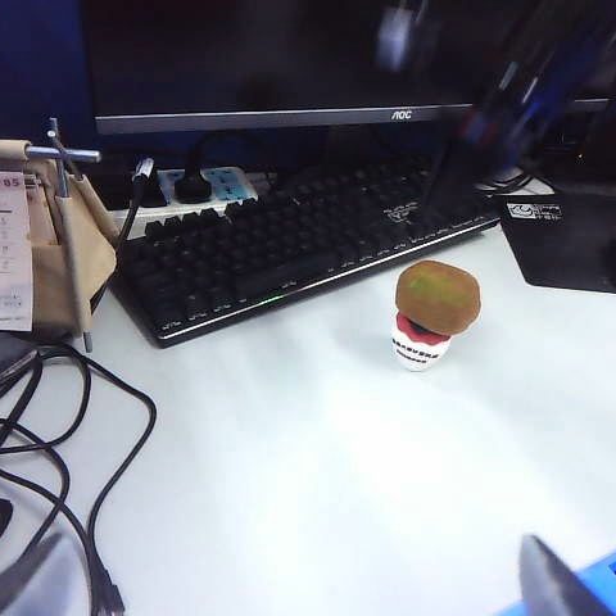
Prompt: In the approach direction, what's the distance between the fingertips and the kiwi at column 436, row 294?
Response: around 34.2 centimeters

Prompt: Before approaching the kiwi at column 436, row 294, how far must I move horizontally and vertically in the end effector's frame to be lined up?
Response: 7.4 centimeters right, then 13.2 centimeters down

